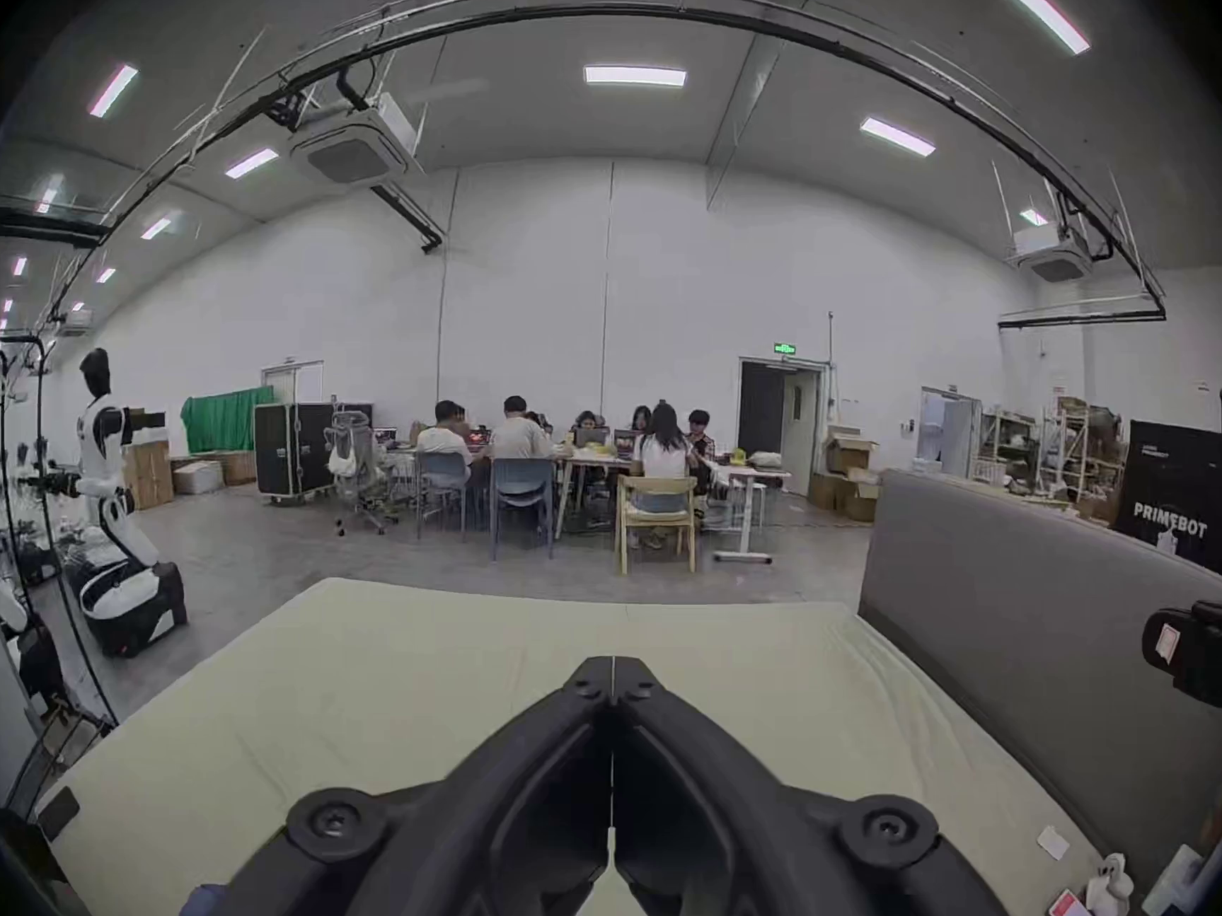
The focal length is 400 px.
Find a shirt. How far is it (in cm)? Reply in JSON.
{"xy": [519, 439], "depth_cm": 304.6}
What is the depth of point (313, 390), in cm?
572.0
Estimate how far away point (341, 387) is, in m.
5.733
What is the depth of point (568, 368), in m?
5.762
